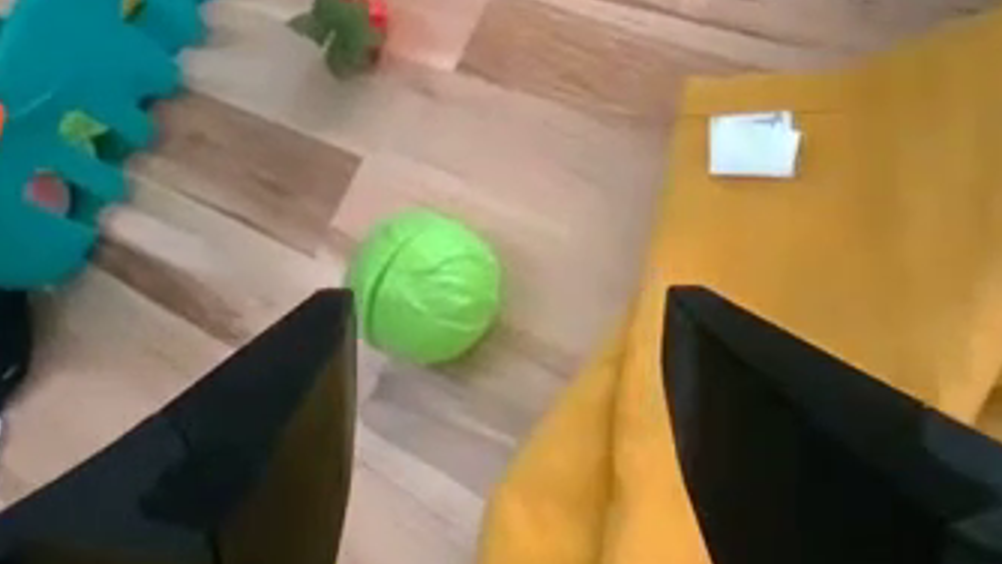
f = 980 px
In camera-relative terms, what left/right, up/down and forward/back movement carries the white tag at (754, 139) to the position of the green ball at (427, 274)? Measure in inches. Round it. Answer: left: 4, down: 2, forward: 0
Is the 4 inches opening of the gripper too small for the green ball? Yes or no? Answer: No
